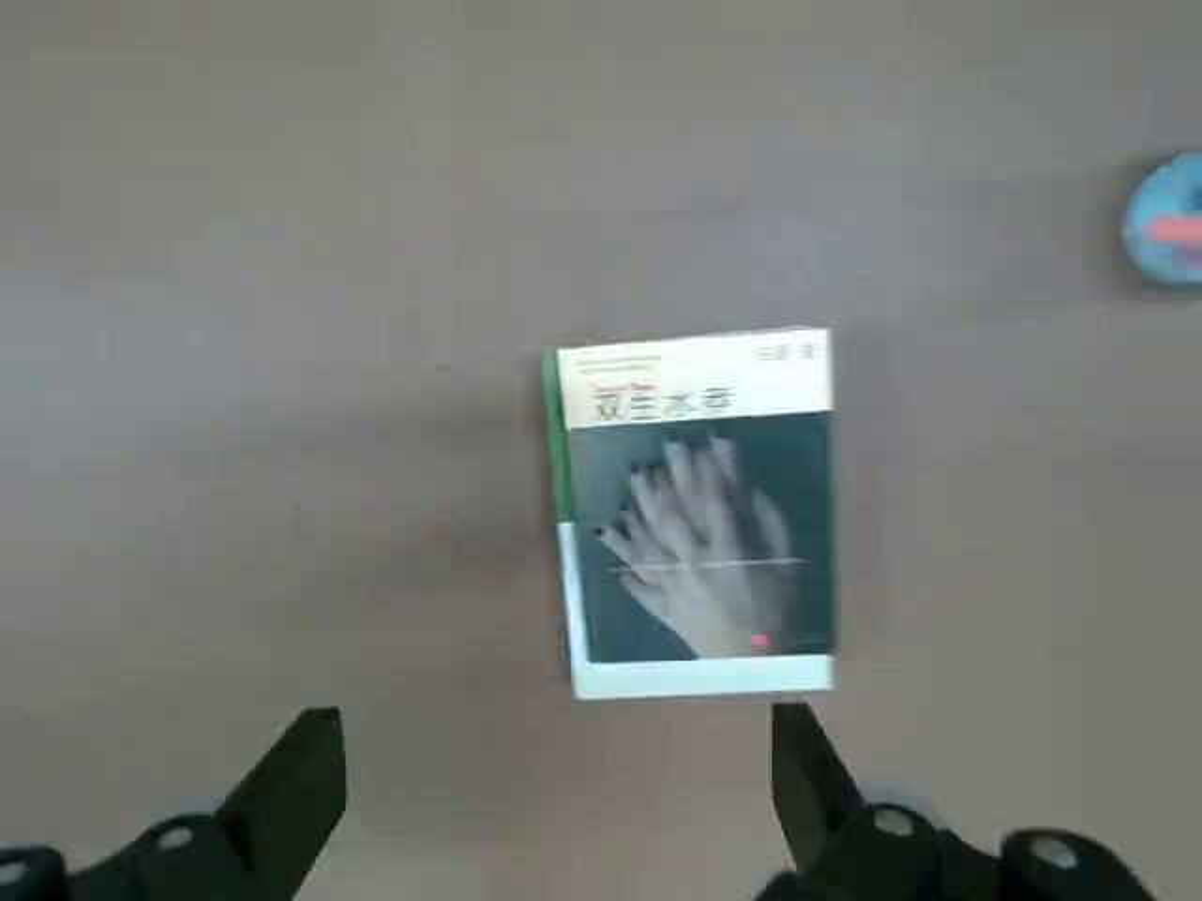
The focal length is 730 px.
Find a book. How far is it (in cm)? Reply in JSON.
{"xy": [690, 442], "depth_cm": 46.0}
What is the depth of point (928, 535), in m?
0.52
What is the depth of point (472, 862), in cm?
57.2
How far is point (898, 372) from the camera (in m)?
0.50
